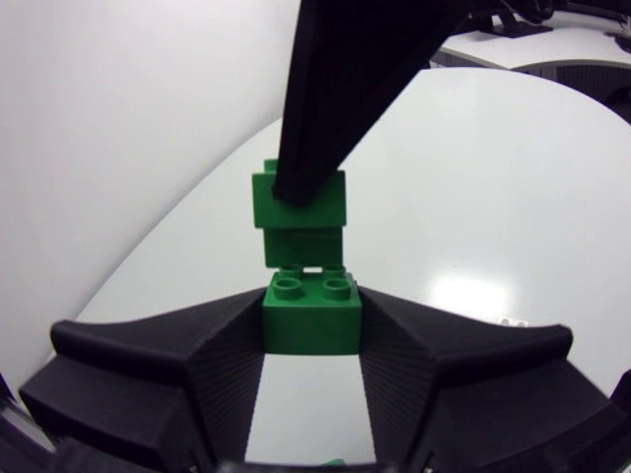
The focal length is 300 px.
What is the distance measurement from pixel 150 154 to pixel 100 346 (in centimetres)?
67.4

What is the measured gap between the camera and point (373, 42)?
0.217 feet

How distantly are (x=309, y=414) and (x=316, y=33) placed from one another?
28.8 cm

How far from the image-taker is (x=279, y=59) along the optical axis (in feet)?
2.63

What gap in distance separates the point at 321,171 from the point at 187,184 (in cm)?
68.3

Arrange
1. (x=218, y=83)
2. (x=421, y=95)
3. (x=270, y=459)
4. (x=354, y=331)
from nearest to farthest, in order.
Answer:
(x=354, y=331), (x=270, y=459), (x=421, y=95), (x=218, y=83)

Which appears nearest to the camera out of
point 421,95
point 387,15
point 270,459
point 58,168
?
point 387,15

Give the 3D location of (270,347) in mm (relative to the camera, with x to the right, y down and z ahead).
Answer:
(-15, 37, 95)

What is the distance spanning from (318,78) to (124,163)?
0.64m

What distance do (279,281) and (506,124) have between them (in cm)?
54.1

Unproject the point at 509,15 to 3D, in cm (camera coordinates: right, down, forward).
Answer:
(83.3, -90.6, 79.0)

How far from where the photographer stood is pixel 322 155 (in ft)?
0.27

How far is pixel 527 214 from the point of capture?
30.4cm

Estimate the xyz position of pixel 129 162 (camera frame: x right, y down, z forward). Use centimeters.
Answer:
(-40.9, -15.6, 54.9)

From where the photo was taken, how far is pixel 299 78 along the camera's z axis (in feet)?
0.23

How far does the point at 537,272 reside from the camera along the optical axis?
25.4 centimetres

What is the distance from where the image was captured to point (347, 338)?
0.303 ft

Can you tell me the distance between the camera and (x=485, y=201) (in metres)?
0.35

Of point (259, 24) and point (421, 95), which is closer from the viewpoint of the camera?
point (421, 95)

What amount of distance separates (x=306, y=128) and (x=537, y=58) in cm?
98.8

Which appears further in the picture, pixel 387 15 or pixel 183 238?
pixel 183 238

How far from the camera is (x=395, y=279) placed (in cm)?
32.3
